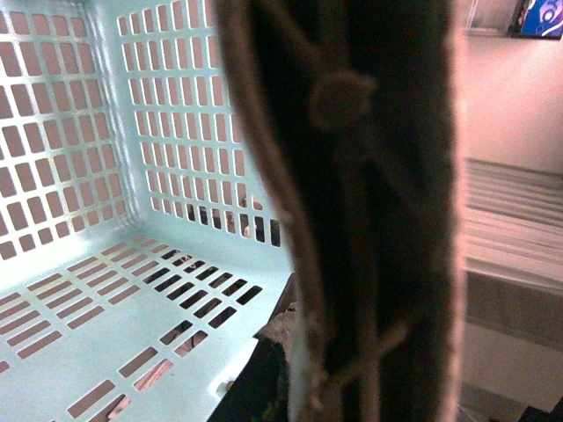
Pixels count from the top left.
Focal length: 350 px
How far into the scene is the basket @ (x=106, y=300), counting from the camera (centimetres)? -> 25.8 centimetres or so.
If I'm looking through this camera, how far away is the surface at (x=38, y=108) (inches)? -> 10.0 inches or so.
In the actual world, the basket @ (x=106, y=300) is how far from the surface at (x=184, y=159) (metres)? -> 0.128 metres
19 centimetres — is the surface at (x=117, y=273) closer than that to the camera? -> No.
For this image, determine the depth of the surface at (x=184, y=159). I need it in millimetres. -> The surface at (x=184, y=159) sits about 302 millimetres away.
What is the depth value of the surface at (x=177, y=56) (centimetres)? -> Close to 26.3 centimetres.
